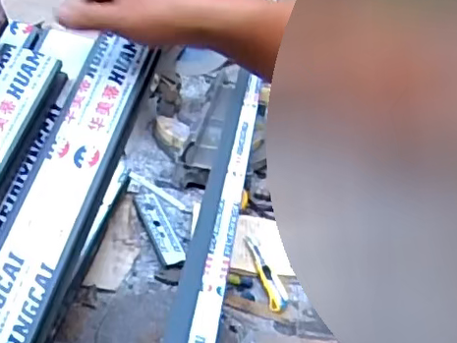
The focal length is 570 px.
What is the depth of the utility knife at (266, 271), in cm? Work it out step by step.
Edges: (251, 237), (279, 312)
Physical size parallel to the image plane: about 16.1 cm
Apparent size = sqrt((279 - 251)^2 + (312 - 237)^2) = 80 px
Depth = focal length * physical size / apparent size = 570 * 16.1 / 80 = 114.7 cm
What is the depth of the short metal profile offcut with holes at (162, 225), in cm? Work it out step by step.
Edges: (143, 192), (177, 266)
Physical size parallel to the image plane: about 17.8 cm
Apparent size = sqrt((177 - 143)^2 + (266 - 192)^2) = 81 px
Depth = focal length * physical size / apparent size = 570 * 17.8 / 81 = 125.3 cm
